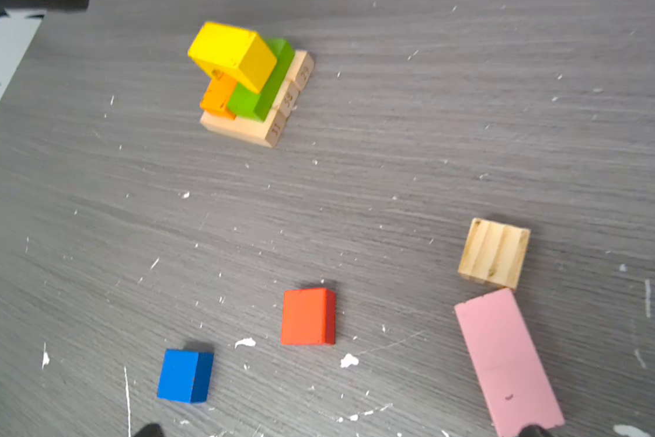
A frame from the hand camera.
If a wiper moved leftward across the whole photo, which would it pass later, the red block at (309, 316) or the pink block at (508, 359)?
the red block
Which side of the pink block at (508, 359) is the inner side, facing the blue block at (185, 375), in the image, right or left?
left
If I'm looking into the lens and want the red block at (309, 316) moved next to the blue block at (185, 375), do I move it to my right or left?
right
